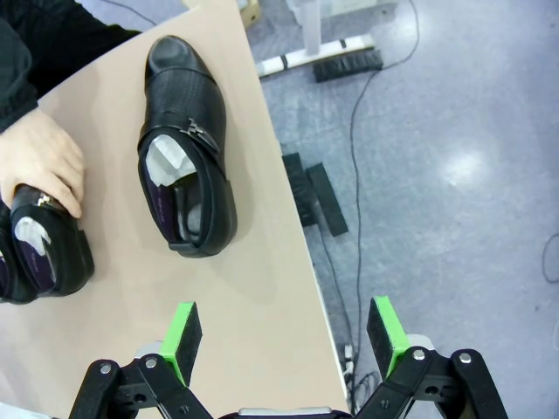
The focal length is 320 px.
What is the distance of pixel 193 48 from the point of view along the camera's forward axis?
13.34 inches

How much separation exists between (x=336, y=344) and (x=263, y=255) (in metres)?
1.07

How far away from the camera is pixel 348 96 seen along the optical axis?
47.10 inches

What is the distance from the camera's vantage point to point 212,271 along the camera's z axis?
379 millimetres

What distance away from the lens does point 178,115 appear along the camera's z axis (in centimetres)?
29.0

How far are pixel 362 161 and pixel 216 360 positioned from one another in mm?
1002

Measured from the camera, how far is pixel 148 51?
367 mm

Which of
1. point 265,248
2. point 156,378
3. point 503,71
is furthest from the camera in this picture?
point 503,71

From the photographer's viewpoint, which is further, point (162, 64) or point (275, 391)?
point (275, 391)

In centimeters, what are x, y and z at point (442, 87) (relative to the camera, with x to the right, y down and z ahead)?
(68.1, -53.6, 113.2)

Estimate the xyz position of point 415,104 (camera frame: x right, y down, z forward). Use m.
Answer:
(0.552, -0.454, 1.158)

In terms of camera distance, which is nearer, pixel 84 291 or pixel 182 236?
pixel 182 236

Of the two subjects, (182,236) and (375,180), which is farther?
(375,180)

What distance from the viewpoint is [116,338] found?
41.2 centimetres

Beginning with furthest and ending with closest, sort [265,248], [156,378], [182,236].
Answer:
[265,248], [182,236], [156,378]

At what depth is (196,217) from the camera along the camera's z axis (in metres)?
0.34

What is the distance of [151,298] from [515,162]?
4.706 ft

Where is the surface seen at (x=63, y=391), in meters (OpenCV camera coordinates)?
(-0.425, 0.345, 0.450)

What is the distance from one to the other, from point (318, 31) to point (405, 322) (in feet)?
3.90

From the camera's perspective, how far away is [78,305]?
0.42 meters

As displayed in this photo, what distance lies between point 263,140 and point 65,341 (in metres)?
0.47

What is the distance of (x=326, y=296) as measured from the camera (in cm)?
126.8

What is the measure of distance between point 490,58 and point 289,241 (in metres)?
1.39
